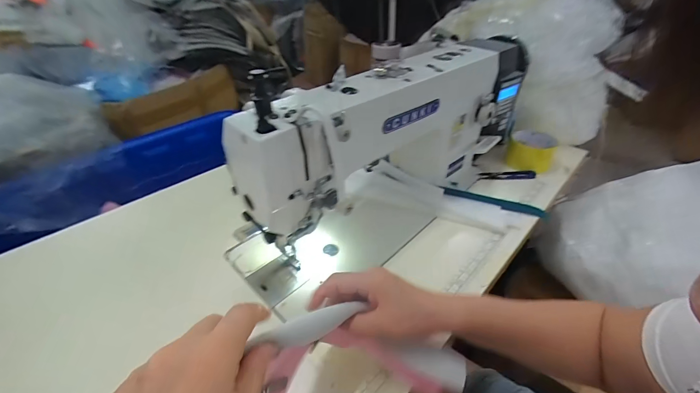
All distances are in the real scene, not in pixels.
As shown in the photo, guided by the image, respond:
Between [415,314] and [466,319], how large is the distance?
2.07 inches

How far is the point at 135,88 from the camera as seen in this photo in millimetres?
1059

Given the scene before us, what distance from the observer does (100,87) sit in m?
0.979

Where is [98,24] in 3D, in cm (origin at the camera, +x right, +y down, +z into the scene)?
(-95.3, -65.4, 116.1)

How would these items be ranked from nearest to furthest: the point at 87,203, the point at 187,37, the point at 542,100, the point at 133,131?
the point at 542,100, the point at 87,203, the point at 133,131, the point at 187,37

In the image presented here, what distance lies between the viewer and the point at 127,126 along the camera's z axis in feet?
3.436

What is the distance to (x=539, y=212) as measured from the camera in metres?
0.503

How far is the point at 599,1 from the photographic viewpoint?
647 millimetres

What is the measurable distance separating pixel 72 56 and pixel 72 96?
48.3 centimetres

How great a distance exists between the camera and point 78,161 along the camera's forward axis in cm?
84.0

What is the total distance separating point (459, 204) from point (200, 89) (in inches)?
40.97

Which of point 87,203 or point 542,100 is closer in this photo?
point 542,100

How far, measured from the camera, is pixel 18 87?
767mm

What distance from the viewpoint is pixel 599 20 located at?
2.113 feet

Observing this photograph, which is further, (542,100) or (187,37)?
(187,37)

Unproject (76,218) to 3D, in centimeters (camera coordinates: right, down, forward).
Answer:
(-75.4, 6.2, 84.5)

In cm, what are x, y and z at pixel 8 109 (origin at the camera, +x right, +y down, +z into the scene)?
(-82.7, -21.1, 74.3)

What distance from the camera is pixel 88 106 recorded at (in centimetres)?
91.5

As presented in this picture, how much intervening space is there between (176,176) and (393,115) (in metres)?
0.938

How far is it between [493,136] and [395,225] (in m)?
0.264

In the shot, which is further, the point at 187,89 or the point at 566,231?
the point at 187,89

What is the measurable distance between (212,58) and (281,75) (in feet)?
1.509

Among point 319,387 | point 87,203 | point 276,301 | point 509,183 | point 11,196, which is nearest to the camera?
point 319,387
